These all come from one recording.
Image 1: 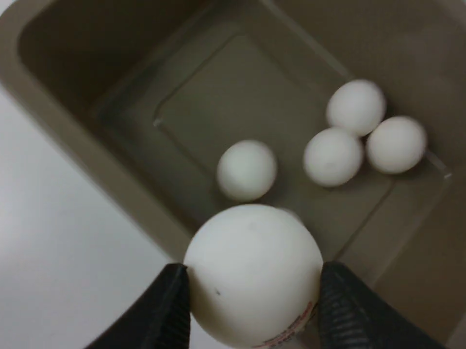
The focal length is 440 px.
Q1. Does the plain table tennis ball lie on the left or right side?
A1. right

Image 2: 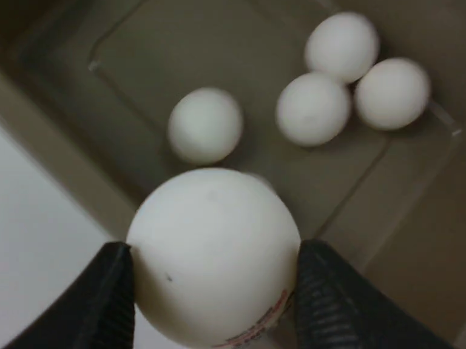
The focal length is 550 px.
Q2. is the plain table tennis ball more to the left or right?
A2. right

